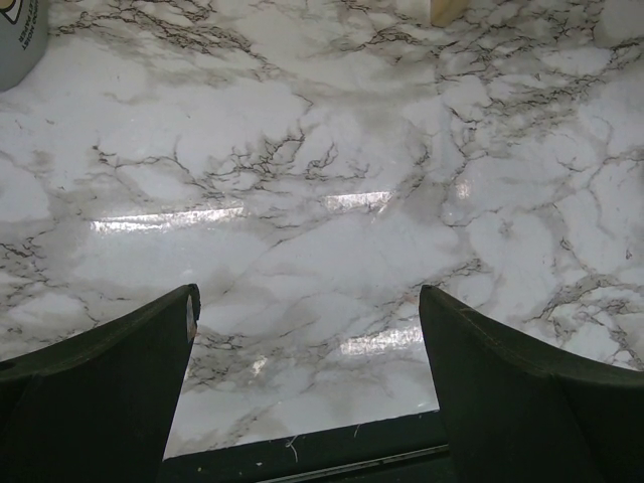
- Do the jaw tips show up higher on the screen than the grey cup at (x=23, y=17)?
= no
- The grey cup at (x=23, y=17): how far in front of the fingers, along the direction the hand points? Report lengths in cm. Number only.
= 18
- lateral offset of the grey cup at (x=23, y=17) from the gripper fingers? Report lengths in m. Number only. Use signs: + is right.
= -0.18
